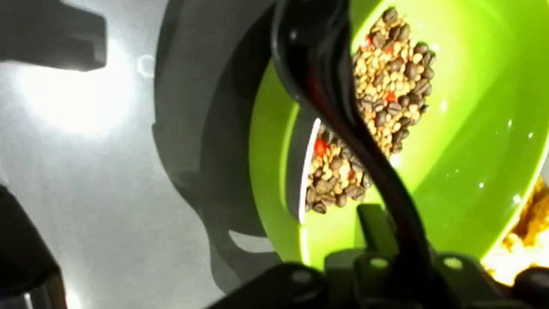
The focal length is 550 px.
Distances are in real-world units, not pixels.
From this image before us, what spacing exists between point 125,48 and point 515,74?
0.213 m

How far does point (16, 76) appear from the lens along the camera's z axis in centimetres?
22.5

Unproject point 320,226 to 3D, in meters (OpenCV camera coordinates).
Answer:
(0.028, 0.043, 0.329)

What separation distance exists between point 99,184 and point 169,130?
4.2 centimetres

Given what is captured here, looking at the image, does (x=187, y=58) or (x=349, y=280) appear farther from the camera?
(x=187, y=58)

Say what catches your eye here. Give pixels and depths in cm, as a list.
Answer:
- black spoon (325, 78): 13.2 cm

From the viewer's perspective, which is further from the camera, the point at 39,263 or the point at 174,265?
the point at 174,265

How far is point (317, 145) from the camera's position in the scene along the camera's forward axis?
309 mm

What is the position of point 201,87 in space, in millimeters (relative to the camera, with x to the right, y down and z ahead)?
(-36, -33, 275)

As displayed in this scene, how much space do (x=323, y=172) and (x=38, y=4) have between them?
16.9 cm

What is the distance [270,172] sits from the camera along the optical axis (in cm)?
22.4

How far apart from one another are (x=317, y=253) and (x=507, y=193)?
0.119 m

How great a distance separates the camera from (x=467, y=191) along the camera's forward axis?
1.122ft

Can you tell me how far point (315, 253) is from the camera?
322 millimetres

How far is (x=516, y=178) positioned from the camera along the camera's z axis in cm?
32.5

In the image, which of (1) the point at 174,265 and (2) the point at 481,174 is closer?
(1) the point at 174,265

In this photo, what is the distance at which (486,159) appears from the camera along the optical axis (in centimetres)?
33.7

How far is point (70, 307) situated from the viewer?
271 millimetres
